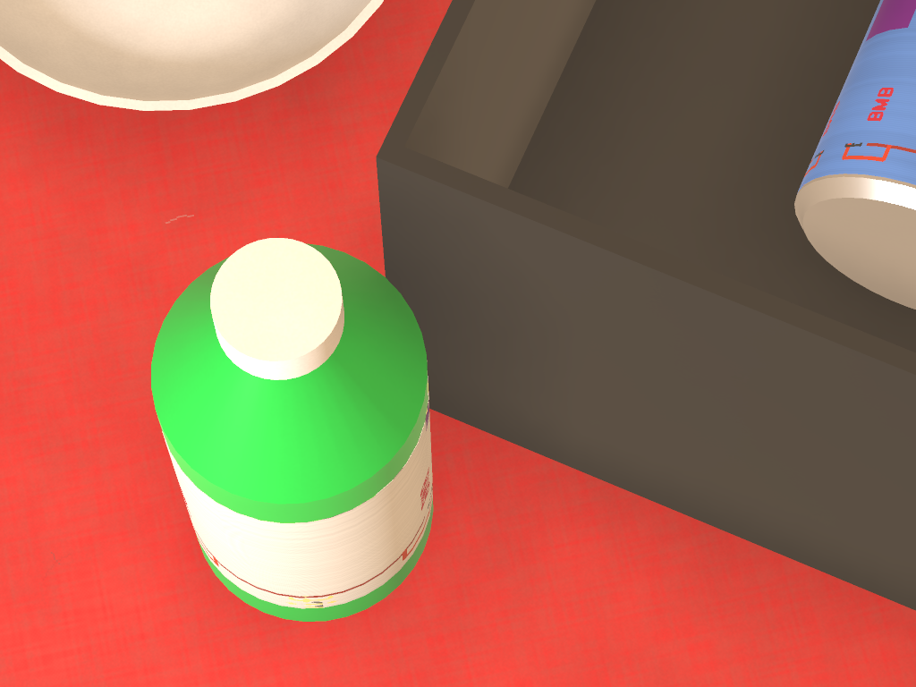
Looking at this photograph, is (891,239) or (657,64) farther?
(657,64)

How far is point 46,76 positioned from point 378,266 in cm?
10.9

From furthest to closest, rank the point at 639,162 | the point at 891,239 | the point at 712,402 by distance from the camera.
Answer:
the point at 639,162 → the point at 891,239 → the point at 712,402

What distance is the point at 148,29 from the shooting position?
862 millimetres

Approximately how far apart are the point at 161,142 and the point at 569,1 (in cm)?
12.9

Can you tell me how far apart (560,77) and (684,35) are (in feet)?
0.129

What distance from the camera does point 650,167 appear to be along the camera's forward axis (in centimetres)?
84.7

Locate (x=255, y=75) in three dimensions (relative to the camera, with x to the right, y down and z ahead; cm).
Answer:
(-5.8, -7.7, 83.8)

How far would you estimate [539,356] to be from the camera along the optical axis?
2.445 feet

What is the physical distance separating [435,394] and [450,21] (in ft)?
0.524

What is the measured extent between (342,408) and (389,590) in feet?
0.432

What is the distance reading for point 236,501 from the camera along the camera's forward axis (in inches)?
27.70

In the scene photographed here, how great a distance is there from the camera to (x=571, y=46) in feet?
2.805

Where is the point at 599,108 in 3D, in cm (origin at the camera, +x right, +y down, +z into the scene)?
(4.2, -6.9, 85.4)

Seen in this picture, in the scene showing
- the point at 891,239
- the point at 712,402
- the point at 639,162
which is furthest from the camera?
the point at 639,162

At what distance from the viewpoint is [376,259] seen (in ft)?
2.761

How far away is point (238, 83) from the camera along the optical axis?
0.835 meters

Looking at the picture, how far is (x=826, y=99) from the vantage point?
85.4 centimetres

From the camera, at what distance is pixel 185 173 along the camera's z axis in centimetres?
85.1

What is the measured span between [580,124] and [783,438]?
16.2 cm

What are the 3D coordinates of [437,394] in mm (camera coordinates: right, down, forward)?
(-6, 14, 811)

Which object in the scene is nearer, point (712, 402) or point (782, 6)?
point (712, 402)
